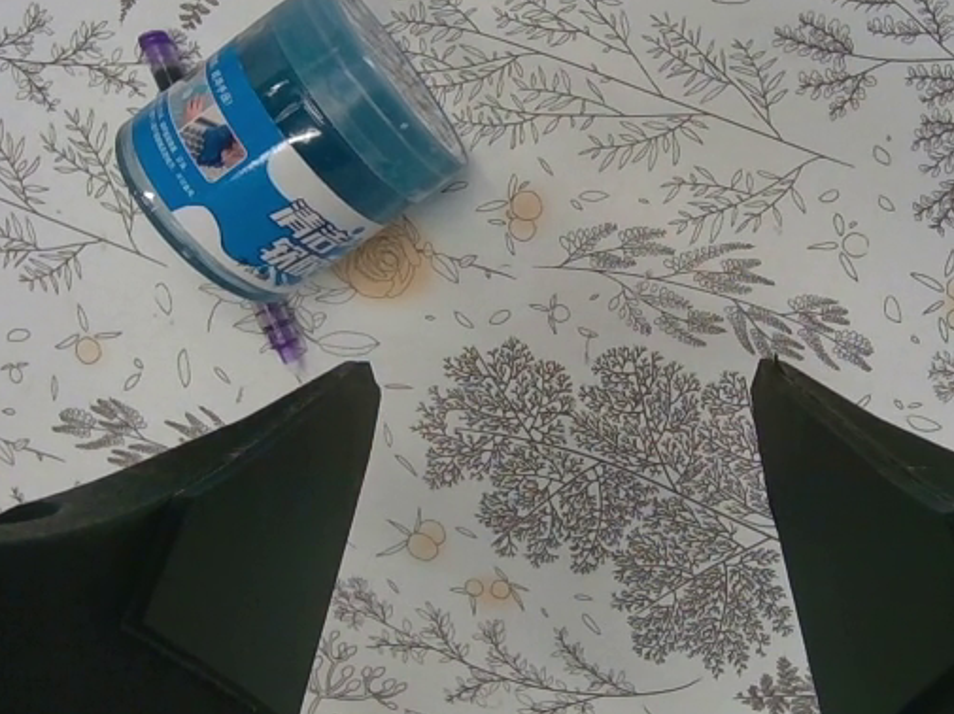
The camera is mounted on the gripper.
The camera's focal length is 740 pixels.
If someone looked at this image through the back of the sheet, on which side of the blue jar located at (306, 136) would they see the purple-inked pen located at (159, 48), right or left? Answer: Right.
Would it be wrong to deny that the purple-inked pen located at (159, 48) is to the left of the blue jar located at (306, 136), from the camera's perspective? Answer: Yes.
